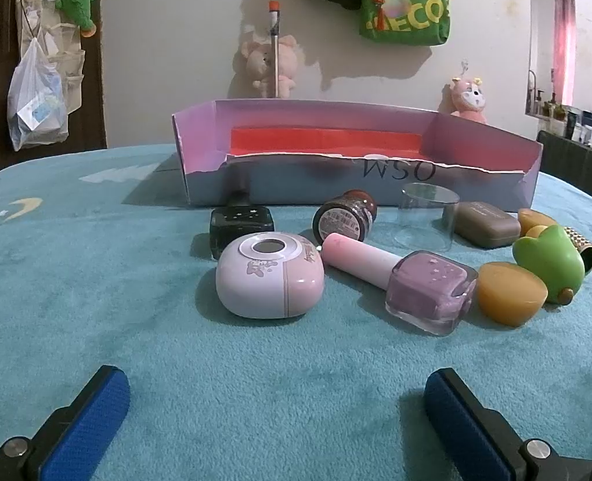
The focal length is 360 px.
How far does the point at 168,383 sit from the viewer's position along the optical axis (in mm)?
109

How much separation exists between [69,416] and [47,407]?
3.5 cm

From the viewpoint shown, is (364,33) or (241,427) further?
(364,33)

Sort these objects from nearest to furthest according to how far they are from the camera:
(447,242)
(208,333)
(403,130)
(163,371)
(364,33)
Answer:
(163,371) < (208,333) < (447,242) < (403,130) < (364,33)

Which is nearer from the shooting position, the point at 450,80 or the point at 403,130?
the point at 403,130

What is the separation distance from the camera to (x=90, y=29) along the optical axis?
2.931 ft

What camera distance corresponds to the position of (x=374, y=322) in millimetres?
145

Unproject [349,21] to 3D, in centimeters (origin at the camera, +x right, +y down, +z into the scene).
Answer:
(20.5, -81.1, 113.4)

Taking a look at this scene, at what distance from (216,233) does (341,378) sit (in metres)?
0.102

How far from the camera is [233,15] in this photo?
3.661 ft

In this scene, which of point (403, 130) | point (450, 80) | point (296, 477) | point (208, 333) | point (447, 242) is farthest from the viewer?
point (450, 80)

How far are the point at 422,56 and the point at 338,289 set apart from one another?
4.406 feet

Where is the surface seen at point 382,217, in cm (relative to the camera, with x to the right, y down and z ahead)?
(6.3, -1.7, 25.4)

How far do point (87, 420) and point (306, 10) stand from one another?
137.4cm

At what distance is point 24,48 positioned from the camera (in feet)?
2.159

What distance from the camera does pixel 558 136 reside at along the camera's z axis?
1176 mm

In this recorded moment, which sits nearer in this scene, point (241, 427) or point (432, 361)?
point (241, 427)

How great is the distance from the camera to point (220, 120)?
0.431m

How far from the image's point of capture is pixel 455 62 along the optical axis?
46.94 inches

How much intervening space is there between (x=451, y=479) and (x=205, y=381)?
0.085m

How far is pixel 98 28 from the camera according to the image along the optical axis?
1.061 m

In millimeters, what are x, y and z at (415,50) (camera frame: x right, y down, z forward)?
(463, -731, 1178)

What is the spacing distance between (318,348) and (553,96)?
1737 millimetres
